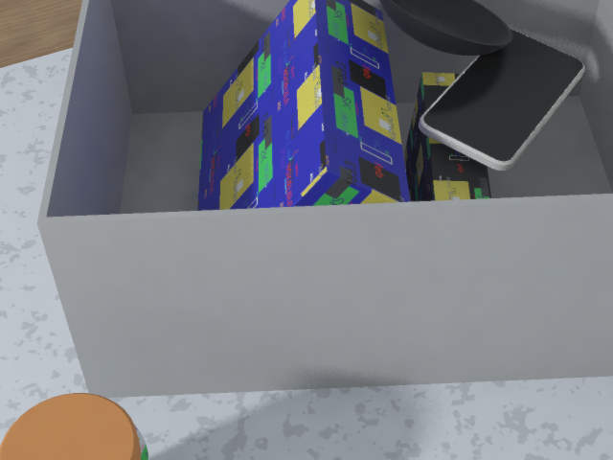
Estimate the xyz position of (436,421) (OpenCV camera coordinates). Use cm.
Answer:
(8.5, 12.6, 67.9)

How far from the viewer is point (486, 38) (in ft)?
2.511

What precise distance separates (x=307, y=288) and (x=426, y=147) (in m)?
0.153

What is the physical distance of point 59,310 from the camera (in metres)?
0.753

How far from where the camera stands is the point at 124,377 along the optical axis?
68.2 cm

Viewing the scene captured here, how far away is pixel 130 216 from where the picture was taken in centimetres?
57.8

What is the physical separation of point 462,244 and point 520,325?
0.293 ft

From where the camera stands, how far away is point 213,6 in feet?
2.704

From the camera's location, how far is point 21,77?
947mm

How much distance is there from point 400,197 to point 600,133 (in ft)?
0.942

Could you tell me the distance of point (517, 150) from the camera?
26.82 inches

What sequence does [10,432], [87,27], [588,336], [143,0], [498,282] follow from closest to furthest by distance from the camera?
[10,432] → [498,282] → [588,336] → [87,27] → [143,0]

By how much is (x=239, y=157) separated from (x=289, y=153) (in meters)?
0.081

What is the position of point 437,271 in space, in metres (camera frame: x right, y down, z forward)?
(0.078, 0.025, 0.617)

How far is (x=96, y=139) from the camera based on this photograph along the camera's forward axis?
28.86 inches

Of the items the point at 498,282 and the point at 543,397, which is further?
the point at 543,397

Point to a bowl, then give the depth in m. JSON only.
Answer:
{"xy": [450, 20], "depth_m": 0.784}
